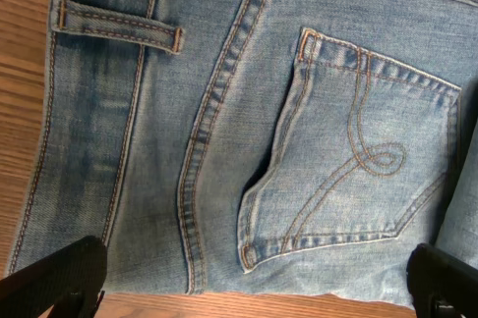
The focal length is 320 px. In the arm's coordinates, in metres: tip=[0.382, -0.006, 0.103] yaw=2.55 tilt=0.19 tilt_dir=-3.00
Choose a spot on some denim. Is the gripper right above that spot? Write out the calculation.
Denim: at (266, 87)
Where the gripper would land: (235, 154)
Offset right in the image ≈ 0.015 m
Offset up in the image ≈ 0.037 m
Image right, in the arm's axes = (cos(yaw), sin(yaw)) = (cos(2.55), sin(2.55)) = (-0.830, 0.558)
Image up, in the arm's axes = (-sin(yaw), cos(yaw)) = (-0.558, -0.830)
Move = offset right · image right + offset up · image up = 0.015 · (-0.830, 0.558) + 0.037 · (-0.558, -0.830) = (-0.033, -0.022) m
New position = tip + move = (0.382, -0.006) + (-0.033, -0.022) = (0.349, -0.028) m
Distance to move = √((-0.033)² + (-0.022)²) = 0.040 m
Lined up (within 0.02 m)? 0.040 ≥ 0.02, so no
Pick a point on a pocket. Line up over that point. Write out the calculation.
Pocket: at (364, 147)
Where the gripper would land: (235, 154)
Offset right in the image ≈ 0.082 m
Offset up in the image ≈ -0.005 m (measured parallel to the ground, though from here the point appears above the landing spot)
Image right, in the arm's axes = (cos(yaw), sin(yaw)) = (cos(2.55), sin(2.55)) = (-0.830, 0.558)
Image up, in the arm's axes = (-sin(yaw), cos(yaw)) = (-0.558, -0.830)
Move = offset right · image right + offset up · image up = 0.082 · (-0.830, 0.558) + (-0.005) · (-0.558, -0.830) = (-0.065, 0.050) m
New position = tip + move = (0.382, -0.006) + (-0.065, 0.050) = (0.317, 0.044) m
Distance to move = √((-0.065)² + 0.050²) = 0.082 m
Lined up before the move (within 0.02 m)? 0.082 ≥ 0.02, so no
